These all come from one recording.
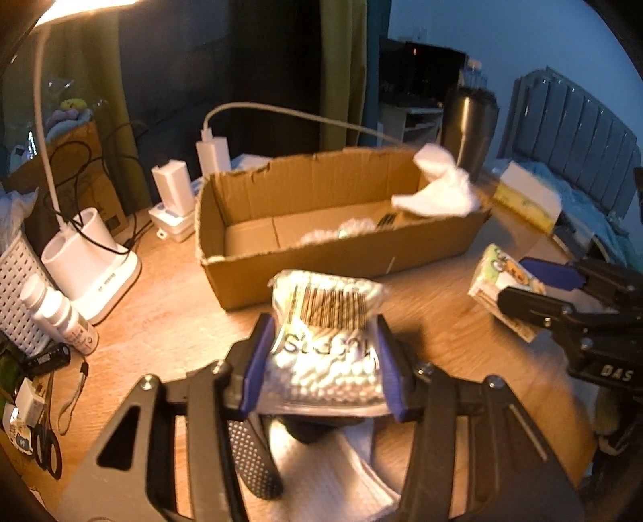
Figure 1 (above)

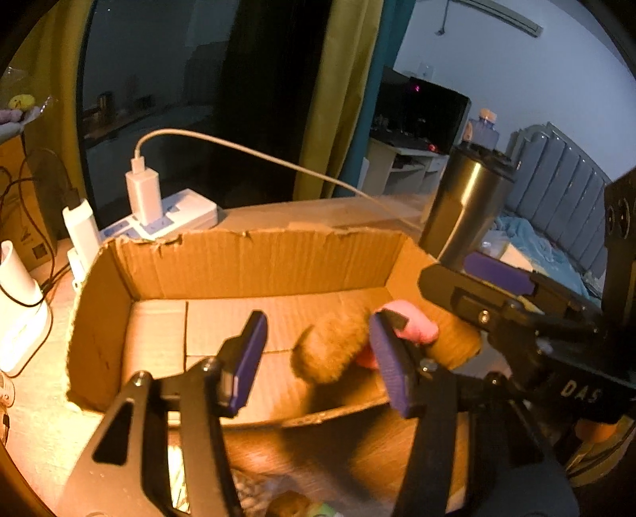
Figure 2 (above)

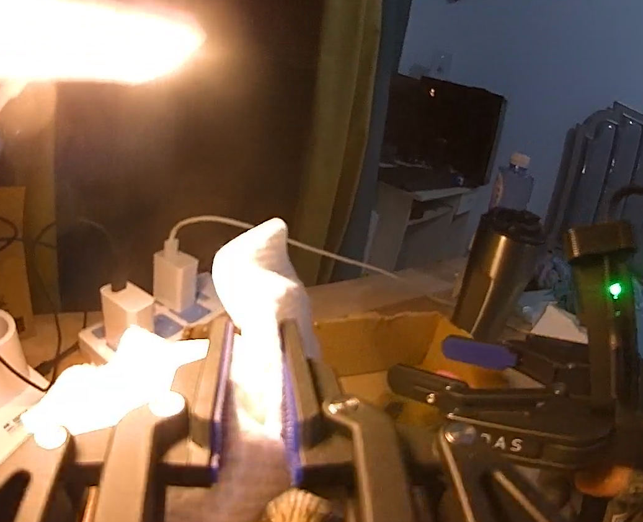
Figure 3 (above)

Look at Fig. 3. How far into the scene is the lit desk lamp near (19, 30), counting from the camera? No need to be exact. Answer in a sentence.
The lit desk lamp near (19, 30) has a depth from the camera of 3 inches.
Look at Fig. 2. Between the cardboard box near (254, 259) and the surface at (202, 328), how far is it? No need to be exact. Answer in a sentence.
distance from the surface at (202, 328) to the cardboard box near (254, 259) is roughly 3 inches
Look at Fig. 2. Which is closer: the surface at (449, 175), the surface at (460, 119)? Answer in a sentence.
Between the surface at (449, 175) and the surface at (460, 119), the lens is nearest to the surface at (449, 175).
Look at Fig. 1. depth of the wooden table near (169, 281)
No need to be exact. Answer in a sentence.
The wooden table near (169, 281) is at a depth of 8 inches.
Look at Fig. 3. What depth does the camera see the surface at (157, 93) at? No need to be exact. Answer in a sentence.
Relative to the camera, the surface at (157, 93) sits at a depth of 25 inches.
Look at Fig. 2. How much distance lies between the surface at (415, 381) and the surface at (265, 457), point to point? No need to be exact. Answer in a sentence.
The distance separating the surface at (415, 381) and the surface at (265, 457) is roughly 5 inches.
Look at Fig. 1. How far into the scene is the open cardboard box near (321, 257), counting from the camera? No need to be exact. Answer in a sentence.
Measured from the camera, the open cardboard box near (321, 257) is 7 inches away.
